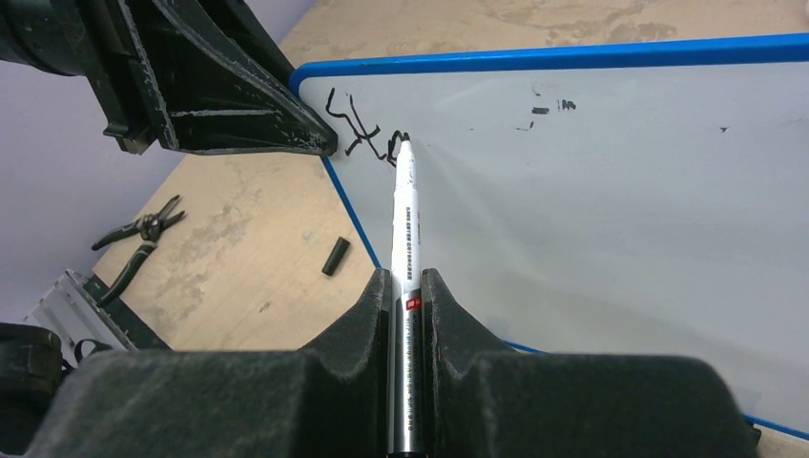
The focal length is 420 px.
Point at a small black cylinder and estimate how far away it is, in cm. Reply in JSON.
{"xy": [341, 245], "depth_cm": 41.9}
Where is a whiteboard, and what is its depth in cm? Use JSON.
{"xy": [613, 155], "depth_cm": 15.5}
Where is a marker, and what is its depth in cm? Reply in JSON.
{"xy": [405, 357], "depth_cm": 9.9}
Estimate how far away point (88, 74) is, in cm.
17.9
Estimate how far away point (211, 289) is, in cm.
47.5
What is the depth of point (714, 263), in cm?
17.0
